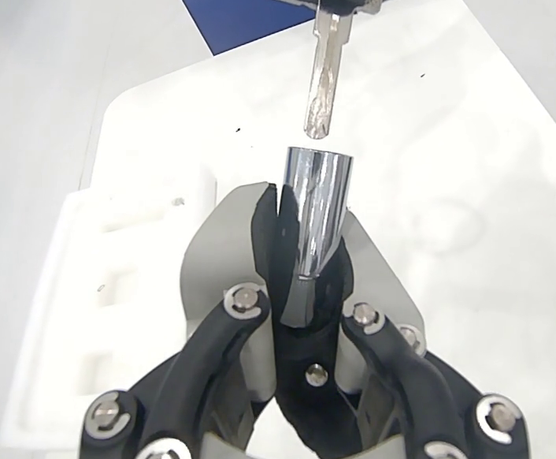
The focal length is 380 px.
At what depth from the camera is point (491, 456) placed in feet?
0.21

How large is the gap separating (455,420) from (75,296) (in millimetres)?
453

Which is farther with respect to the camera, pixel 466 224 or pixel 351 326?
pixel 466 224

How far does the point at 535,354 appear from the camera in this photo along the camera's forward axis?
0.935 ft

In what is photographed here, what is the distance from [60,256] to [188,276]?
1.451ft

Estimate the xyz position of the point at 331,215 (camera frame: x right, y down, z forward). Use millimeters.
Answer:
(14, -4, 100)

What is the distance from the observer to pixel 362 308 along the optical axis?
86mm

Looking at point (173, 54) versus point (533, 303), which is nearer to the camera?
point (533, 303)

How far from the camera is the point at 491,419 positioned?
69 millimetres

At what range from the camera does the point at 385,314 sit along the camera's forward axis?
0.289 ft

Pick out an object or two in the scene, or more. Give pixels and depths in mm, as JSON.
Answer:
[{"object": "key", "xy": [325, 69], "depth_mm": 103}, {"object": "lock", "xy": [316, 218], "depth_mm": 99}]

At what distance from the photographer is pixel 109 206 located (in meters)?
0.49

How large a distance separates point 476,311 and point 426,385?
287mm

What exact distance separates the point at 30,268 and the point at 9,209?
391 millimetres

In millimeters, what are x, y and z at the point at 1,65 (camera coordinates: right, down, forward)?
(-1772, -1043, 2415)

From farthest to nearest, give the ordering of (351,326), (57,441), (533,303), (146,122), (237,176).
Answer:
(146,122)
(237,176)
(57,441)
(533,303)
(351,326)

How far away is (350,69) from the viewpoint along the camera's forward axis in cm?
51.3

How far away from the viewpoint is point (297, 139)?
1.583ft
